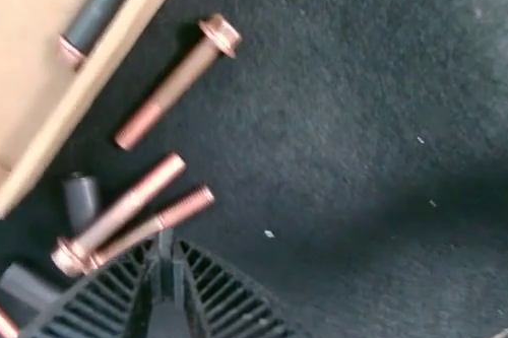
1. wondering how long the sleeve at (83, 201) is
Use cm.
2.6 cm
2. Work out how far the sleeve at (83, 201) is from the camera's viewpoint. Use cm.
21.8 cm
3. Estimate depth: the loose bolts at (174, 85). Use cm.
20.2 cm
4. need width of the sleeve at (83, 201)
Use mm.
16 mm
